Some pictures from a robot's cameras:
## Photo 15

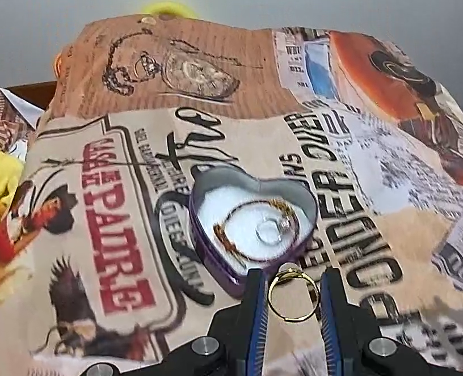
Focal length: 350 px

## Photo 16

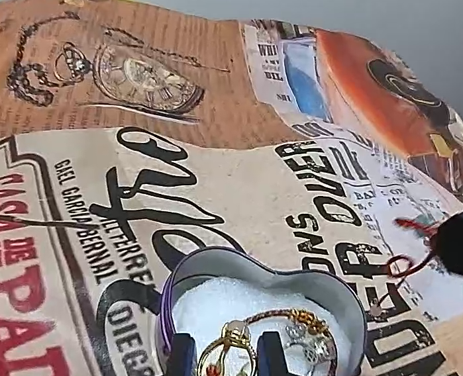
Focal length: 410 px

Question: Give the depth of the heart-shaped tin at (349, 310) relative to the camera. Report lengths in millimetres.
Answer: roughly 197 mm

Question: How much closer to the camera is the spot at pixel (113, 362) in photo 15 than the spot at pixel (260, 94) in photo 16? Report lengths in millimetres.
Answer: 374 mm

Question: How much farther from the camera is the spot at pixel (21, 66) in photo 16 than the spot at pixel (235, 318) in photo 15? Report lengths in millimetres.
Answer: 290 mm

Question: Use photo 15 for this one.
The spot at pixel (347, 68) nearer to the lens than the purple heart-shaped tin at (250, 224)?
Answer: no

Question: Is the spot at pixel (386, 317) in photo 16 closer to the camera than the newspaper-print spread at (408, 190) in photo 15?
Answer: yes

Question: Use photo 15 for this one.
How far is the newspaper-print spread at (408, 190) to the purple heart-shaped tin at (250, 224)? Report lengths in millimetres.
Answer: roughly 161 mm

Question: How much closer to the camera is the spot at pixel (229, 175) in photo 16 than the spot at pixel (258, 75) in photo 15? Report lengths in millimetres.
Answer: 310 mm

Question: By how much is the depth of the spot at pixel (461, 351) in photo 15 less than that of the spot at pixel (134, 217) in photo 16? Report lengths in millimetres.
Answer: 84 mm

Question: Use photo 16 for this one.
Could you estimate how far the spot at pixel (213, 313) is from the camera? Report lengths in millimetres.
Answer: roughly 187 mm

